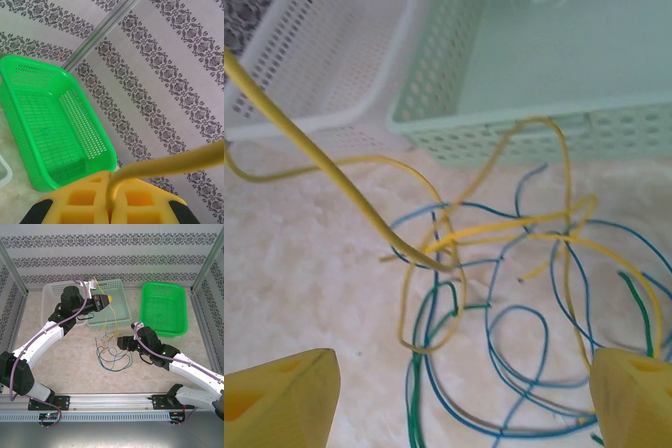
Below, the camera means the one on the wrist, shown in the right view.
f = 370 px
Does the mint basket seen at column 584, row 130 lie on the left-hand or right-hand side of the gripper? right
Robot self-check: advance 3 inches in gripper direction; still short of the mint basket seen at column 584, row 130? Yes.
